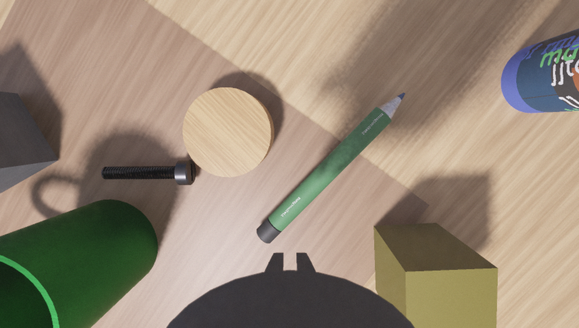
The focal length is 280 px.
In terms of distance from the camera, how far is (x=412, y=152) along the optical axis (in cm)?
21.1

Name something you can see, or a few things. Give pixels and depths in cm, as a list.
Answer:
- block [434,277]: 15.0 cm
- mug [74,265]: 15.4 cm
- cylinder [227,132]: 19.3 cm
- bolt [177,172]: 20.2 cm
- marker [328,169]: 20.0 cm

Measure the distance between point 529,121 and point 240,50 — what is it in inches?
8.48

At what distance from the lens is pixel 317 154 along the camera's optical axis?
0.214 m

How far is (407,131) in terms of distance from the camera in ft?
0.686

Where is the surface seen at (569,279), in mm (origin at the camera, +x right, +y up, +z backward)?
(215, -89, -218)

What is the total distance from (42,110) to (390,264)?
0.917 ft

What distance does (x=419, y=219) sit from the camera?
0.217 m

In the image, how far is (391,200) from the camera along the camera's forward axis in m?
0.216

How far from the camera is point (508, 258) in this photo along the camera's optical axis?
0.218 metres

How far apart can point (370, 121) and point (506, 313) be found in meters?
0.190

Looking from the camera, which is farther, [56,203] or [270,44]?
[56,203]

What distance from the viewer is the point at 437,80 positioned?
0.667 ft

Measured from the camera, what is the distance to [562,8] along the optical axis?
19.3 cm

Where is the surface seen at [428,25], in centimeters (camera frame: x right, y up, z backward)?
(9.8, 9.7, -19.9)

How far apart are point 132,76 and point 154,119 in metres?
0.036
